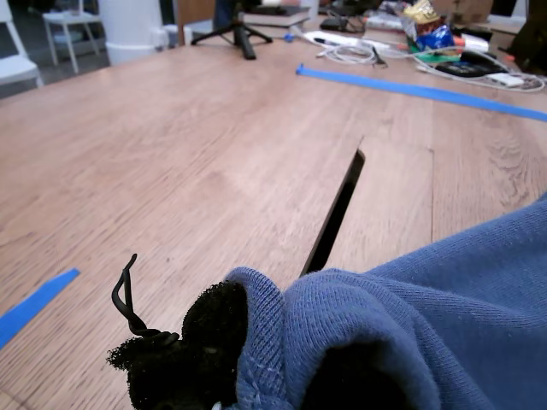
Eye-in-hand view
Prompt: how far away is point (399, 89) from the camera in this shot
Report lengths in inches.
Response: About 20.2 inches

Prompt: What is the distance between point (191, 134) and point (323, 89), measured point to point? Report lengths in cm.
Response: About 26.1 centimeters

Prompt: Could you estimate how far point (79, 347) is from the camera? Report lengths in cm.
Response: About 15.7 centimeters

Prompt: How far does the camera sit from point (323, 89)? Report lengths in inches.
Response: About 19.9 inches

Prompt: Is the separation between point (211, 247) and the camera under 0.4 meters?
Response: Yes

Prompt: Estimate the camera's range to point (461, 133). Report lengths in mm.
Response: About 388 millimeters

